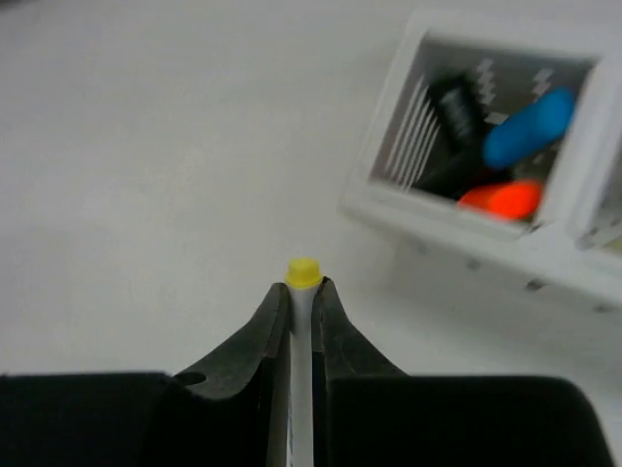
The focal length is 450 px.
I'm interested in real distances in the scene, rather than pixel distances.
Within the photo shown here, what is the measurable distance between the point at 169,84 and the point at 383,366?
1.435ft

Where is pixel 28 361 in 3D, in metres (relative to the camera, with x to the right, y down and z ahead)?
(-0.286, 0.130, 0.457)

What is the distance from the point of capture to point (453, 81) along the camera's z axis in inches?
8.64

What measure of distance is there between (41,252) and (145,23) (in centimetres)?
27.0

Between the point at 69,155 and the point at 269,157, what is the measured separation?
0.25 metres

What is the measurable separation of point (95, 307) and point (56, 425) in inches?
17.66

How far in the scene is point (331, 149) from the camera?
0.36 metres

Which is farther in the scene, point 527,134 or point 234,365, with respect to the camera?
point 527,134

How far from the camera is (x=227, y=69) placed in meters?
0.42

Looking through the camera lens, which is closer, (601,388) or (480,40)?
(480,40)

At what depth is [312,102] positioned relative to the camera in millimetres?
379

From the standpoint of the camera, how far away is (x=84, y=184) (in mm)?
473

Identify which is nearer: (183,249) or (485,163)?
(485,163)

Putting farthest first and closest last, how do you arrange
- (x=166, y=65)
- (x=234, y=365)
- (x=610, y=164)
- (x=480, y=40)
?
(x=166, y=65), (x=480, y=40), (x=610, y=164), (x=234, y=365)

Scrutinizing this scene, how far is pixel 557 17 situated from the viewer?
1.018 feet

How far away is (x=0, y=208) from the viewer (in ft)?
1.72

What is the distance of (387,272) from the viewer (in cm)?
32.7

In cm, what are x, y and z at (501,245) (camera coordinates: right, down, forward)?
(7.7, 0.5, 18.0)

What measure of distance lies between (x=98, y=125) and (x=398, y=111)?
38.5cm

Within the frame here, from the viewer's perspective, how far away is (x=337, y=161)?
0.36 m

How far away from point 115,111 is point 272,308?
43.6 centimetres

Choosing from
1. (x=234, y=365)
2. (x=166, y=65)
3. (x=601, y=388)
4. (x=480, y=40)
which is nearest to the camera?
(x=234, y=365)

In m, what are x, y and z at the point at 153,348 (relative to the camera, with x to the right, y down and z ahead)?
(-0.139, 0.101, 0.398)
